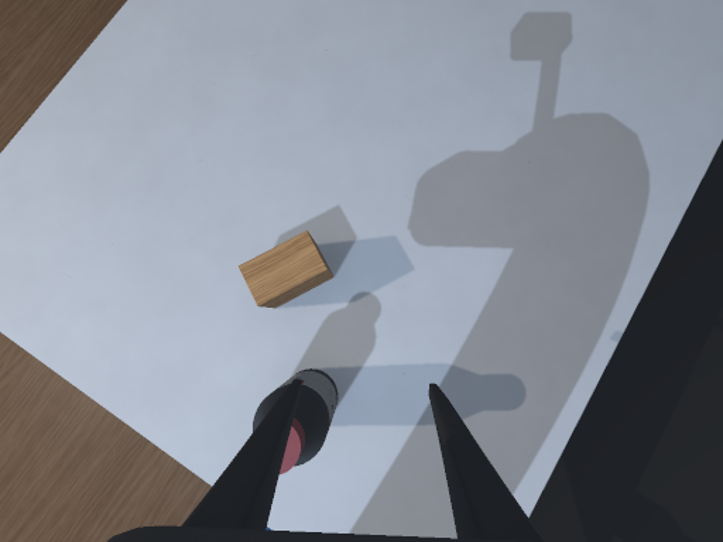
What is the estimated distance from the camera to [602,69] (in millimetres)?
350

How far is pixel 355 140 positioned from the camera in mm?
343

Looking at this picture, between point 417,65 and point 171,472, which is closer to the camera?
point 417,65

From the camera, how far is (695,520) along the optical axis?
0.358 metres

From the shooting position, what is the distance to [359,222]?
1.083 feet

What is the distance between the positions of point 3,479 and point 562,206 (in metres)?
1.481

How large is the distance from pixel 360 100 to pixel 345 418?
12.92 inches

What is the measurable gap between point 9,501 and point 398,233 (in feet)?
4.395

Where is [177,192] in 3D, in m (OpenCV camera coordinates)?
(-0.194, -0.082, 0.338)

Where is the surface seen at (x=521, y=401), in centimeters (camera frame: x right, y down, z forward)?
(15.1, 12.3, 30.2)

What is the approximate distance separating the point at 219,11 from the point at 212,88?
0.097 meters

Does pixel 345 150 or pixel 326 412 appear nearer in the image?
pixel 326 412

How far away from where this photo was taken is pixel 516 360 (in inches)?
12.11

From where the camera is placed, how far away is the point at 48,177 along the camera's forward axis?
343 mm

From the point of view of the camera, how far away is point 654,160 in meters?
0.335

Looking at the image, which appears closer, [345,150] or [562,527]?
[345,150]

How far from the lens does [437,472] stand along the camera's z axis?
29.4 cm
